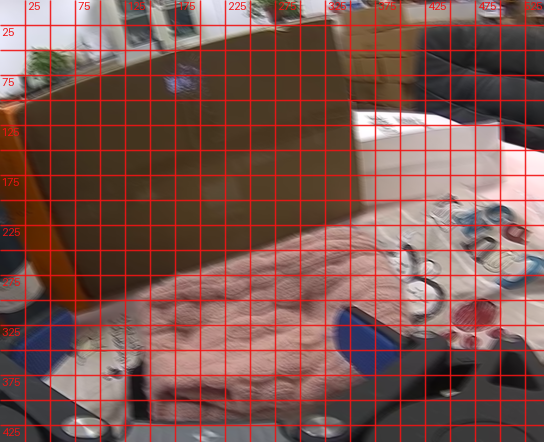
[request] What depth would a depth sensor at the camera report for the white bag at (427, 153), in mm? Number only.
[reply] 589
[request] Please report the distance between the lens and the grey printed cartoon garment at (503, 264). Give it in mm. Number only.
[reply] 375
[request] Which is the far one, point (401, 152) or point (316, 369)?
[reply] point (401, 152)
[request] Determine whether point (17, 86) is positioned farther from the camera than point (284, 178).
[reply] yes
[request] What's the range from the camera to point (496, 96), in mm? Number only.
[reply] 1444
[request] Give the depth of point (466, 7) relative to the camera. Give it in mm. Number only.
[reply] 3431
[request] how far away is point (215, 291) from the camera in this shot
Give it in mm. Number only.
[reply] 318
